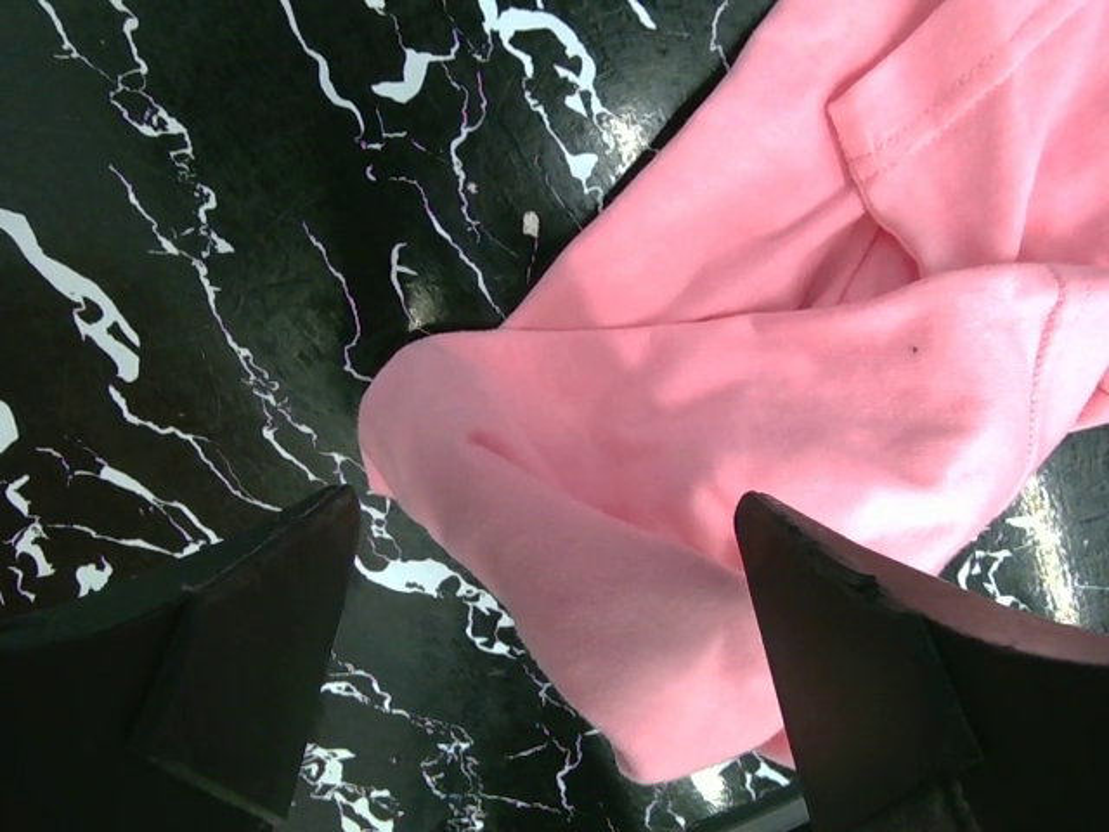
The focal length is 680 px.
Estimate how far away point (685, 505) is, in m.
0.183
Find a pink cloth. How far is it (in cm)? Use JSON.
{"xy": [837, 311], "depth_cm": 18.7}
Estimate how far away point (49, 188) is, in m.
0.173
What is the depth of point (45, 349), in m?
0.188
